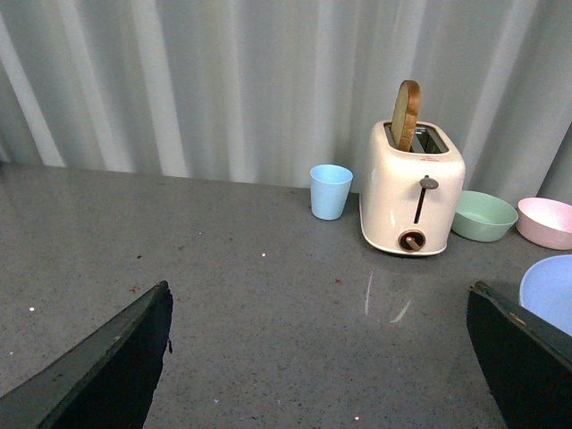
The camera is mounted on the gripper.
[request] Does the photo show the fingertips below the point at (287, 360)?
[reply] no
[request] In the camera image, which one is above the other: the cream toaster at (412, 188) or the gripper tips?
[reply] the cream toaster at (412, 188)
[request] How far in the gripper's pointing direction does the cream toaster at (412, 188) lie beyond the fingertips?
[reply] 14.7 inches
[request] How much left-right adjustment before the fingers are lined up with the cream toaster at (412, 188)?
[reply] right 6.6 inches
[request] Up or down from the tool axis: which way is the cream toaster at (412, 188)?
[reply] down
